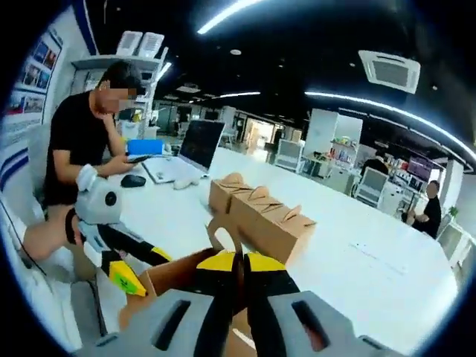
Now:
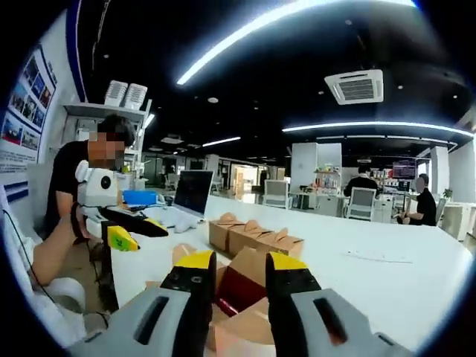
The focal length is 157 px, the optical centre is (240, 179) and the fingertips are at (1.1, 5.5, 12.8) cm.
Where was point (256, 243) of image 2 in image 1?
[260, 217]
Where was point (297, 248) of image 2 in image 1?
[307, 233]
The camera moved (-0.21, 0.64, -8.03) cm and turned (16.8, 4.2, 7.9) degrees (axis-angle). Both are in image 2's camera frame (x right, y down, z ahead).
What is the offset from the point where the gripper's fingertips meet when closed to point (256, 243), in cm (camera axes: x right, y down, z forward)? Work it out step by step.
In image 1: (260, 217)
Lens distortion: too large to triangulate
Depth by eye: about 36.7 cm
Right of the camera: about 3.8 cm
Down from the camera: about 16.0 cm
Offset = (right, down, depth) - fingertips = (3.8, 16.0, 36.7) - (1.1, 5.5, 12.8) = (2.7, 10.5, 23.9) cm
Would the fingertips close on that exact spot? no
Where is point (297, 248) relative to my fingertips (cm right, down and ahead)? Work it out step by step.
In image 1: (307, 233)
Lens distortion: too large to triangulate
Depth by eye: about 33.4 cm
Right of the camera: about 13.5 cm
Down from the camera: about 16.4 cm
Offset = (right, down, depth) - fingertips = (13.5, 16.4, 33.4) - (1.1, 5.5, 12.8) = (12.4, 10.9, 20.6) cm
Would the fingertips close on that exact spot? no
